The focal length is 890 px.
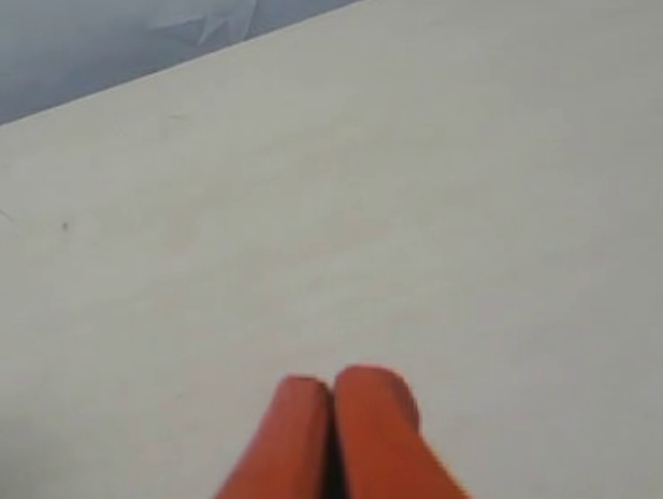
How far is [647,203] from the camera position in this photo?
392 millimetres

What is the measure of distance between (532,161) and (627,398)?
0.152m

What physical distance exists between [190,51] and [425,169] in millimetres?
316

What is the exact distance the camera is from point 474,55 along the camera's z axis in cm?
53.0

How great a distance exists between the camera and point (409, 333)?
36.6cm

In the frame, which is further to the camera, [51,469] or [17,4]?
[17,4]

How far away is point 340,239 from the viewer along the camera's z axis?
1.388 ft

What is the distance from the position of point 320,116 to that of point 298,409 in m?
0.425

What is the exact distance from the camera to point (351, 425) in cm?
10.0

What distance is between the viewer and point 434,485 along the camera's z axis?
0.088 metres

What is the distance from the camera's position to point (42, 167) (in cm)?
55.3

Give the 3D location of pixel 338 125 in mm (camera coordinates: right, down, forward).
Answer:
(4, -71, 505)

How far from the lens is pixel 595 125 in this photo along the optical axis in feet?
1.464

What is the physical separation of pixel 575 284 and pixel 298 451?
28.9 centimetres

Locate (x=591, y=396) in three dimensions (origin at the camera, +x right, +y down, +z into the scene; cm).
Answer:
(9.2, 5.2, 32.0)

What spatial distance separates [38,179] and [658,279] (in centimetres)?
36.3

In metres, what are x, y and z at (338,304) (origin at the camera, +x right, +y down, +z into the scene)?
(0.003, 0.024, 0.389)

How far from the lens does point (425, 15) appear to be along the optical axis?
1.934ft

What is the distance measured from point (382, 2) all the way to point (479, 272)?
30.2 cm

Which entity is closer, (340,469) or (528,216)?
(340,469)

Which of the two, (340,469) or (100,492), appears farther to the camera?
(100,492)

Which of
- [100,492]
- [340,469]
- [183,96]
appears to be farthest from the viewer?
[183,96]

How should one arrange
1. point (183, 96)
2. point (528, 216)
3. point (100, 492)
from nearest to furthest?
point (100, 492) < point (528, 216) < point (183, 96)
